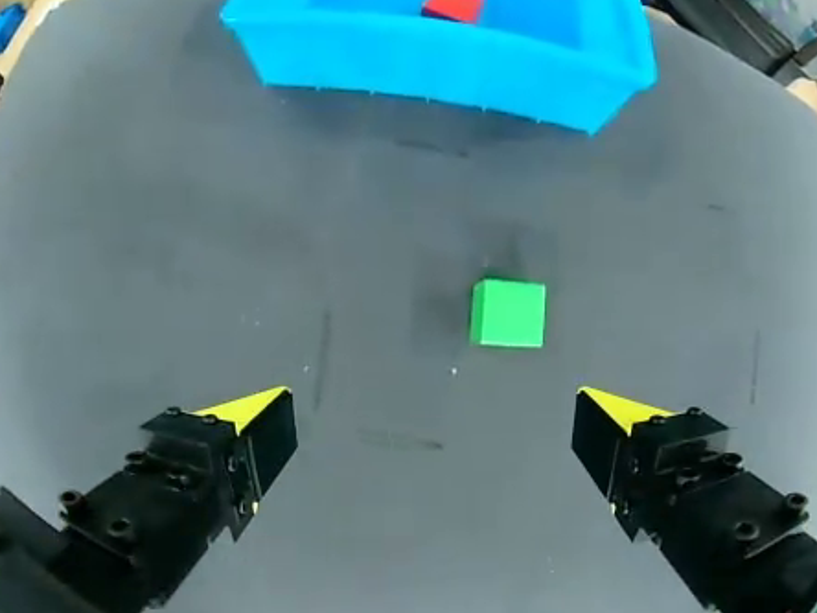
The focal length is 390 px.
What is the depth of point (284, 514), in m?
0.164
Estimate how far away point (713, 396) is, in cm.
20.2
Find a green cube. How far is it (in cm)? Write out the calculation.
Location: (510, 315)
Endpoints: (506, 347), (509, 279)
Span in the image = sqrt((509 - 506)^2 + (347 - 279)^2) = 68 px
Real span: about 3.0 cm
Distance from the camera = focal length * real span / span in the image = 390 * 3.0 / 68 = 17.2 cm
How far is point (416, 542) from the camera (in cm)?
16.9
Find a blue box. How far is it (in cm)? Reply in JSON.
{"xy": [437, 67], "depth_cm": 18.3}
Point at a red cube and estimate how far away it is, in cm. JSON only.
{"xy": [451, 4], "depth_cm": 19.5}
